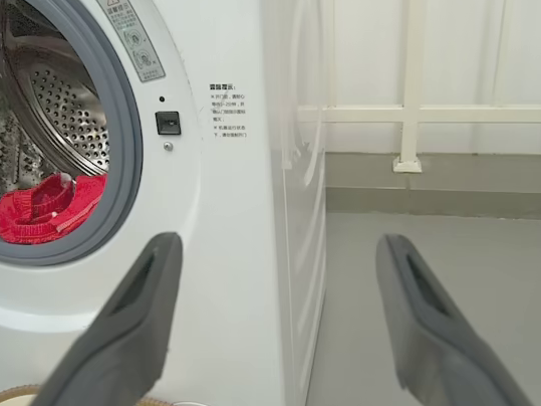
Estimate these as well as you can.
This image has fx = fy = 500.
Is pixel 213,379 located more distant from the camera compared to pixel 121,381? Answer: yes
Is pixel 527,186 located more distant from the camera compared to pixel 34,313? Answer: yes
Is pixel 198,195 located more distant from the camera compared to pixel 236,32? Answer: yes
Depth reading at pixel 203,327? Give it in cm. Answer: roughly 51.0cm
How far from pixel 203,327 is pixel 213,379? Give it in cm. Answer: roughly 7.0cm
